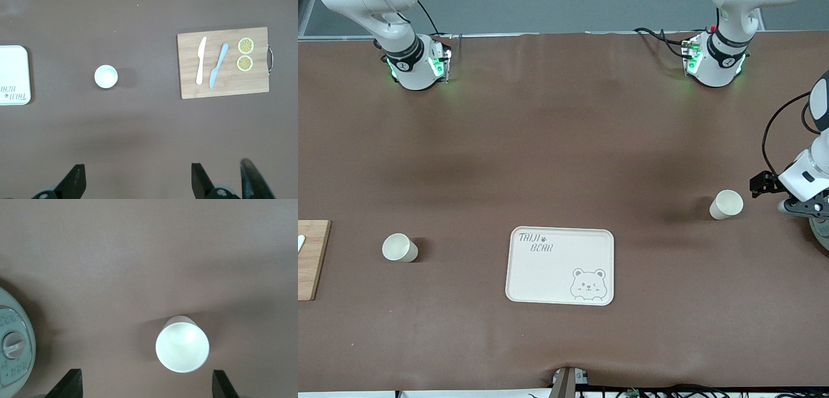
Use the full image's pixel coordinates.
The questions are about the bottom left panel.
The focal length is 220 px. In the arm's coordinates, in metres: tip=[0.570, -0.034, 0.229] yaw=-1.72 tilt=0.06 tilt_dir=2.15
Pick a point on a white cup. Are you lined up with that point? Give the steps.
White cup: pixel (182, 344)
Where the gripper would land: (161, 316)
Offset right in the image ≈ 0.038 m
Offset up in the image ≈ -0.049 m
Image right, in the arm's axes = (cos(yaw), sin(yaw)) = (cos(-1.72), sin(-1.72)) = (-0.149, -0.989)
Image up, in the arm's axes = (-sin(yaw), cos(yaw)) = (0.989, -0.149)
Move = offset right × image right + offset up × image up = 0.038 × (-0.149, -0.989) + (-0.049) × (0.989, -0.149) = (-0.054, -0.030) m
New position = tip + move = (0.570, -0.034) + (-0.054, -0.030) = (0.516, -0.064) m
Distance to move = √((-0.054)² + (-0.030)²) = 0.062 m
Lined up (within 0.02 m)? 0.062 ≥ 0.02, so no
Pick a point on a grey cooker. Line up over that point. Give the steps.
Grey cooker: pixel (3, 346)
Where the gripper would land: (161, 316)
Offset right in the image ≈ -0.221 m
Offset up in the image ≈ -0.022 m
Image right, in the arm's axes = (cos(yaw), sin(yaw)) = (cos(-1.72), sin(-1.72)) = (-0.149, -0.989)
Image up, in the arm's axes = (-sin(yaw), cos(yaw)) = (0.989, -0.149)
Move = offset right × image right + offset up × image up = -0.221 × (-0.149, -0.989) + (-0.022) × (0.989, -0.149) = (0.011, 0.222) m
New position = tip + move = (0.570, -0.034) + (0.011, 0.222) = (0.581, 0.188) m
Distance to move = √(0.011² + 0.222²) = 0.222 m
Lined up before moving (within 0.02 m)? 0.222 ≥ 0.02, so no
